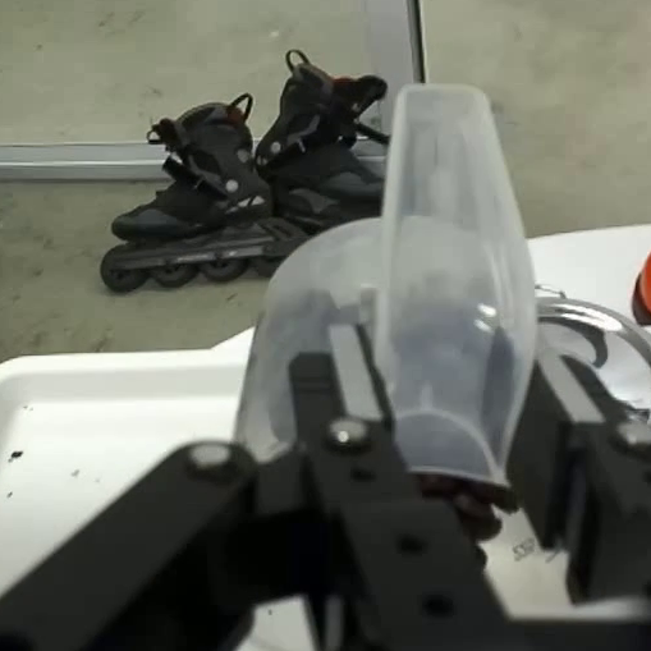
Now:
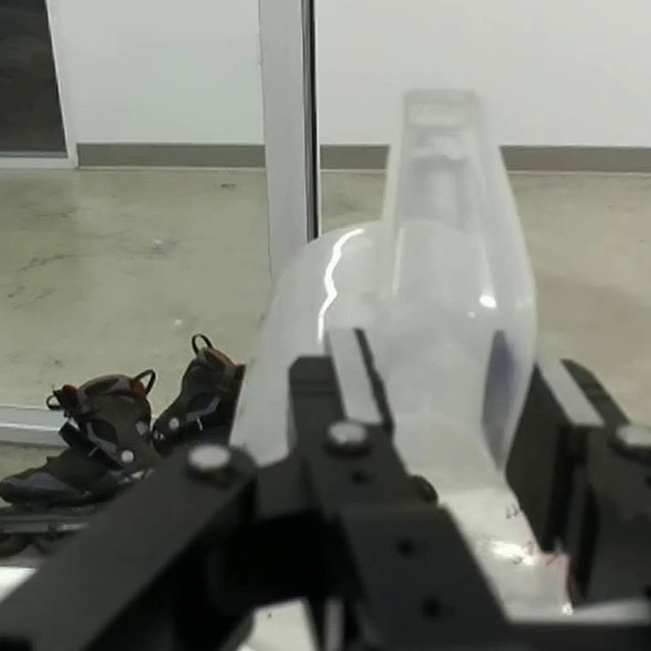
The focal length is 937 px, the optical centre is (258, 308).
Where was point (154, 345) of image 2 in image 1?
[251, 63]
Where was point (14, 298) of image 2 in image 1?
[105, 27]
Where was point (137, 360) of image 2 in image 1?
[235, 80]
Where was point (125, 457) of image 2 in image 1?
[230, 186]
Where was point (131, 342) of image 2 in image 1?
[227, 62]
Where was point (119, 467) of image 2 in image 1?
[225, 197]
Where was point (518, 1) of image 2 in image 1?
out of view
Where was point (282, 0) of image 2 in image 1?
out of view
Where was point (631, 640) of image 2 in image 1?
on the gripper
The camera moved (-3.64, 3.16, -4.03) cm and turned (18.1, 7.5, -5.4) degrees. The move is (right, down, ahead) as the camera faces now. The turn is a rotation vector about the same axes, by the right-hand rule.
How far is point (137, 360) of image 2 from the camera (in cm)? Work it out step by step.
Same point in image 1: (235, 80)
Lens distortion: small
Corrected for the turn = (235, 80) rotated by (-18.1, -7.5, 5.4) degrees = (120, 373)
Disparity in x = 120 - 137 = -17 px
Pixels from centre = 120 - 258 = -138 px
Depth = (focal length · move right - pixels from centre · move ahead) / disparity = (937 · (-3.64) - (-138) · (-4.03)) / (-17) = (-3410.68 - 556.14) / (-17) = -3966.82 / (-17) = 233.3 cm
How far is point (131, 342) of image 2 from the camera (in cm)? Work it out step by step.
Same point in image 1: (227, 62)
Lens distortion: small
Corrected for the turn = (227, 62) rotated by (-18.1, -7.5, 5.4) degrees = (114, 355)
Disparity in x = 114 - 131 = -17 px
Pixels from centre = 114 - 258 = -144 px
Depth = (focal length · move right - pixels from centre · move ahead) / disparity = (937 · (-3.64) - (-144) · (-4.03)) / (-17) = (-3410.68 - 580.32) / (-17) = -3991 / (-17) = 234.8 cm
